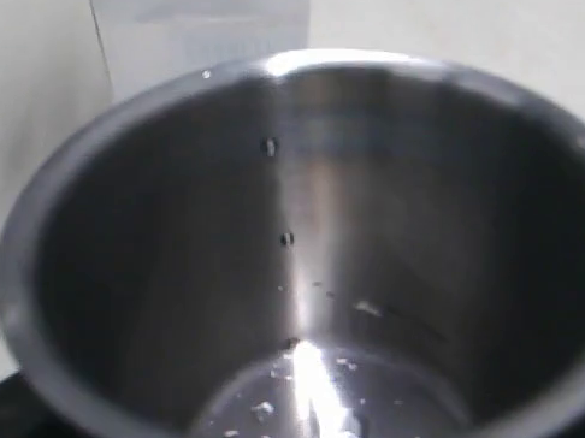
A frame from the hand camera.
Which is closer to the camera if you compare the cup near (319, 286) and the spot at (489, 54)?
The cup near (319, 286).
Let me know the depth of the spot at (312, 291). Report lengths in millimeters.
Around 138 mm.
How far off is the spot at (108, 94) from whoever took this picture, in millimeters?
Around 257 mm.
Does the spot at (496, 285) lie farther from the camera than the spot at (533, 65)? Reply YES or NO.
NO.
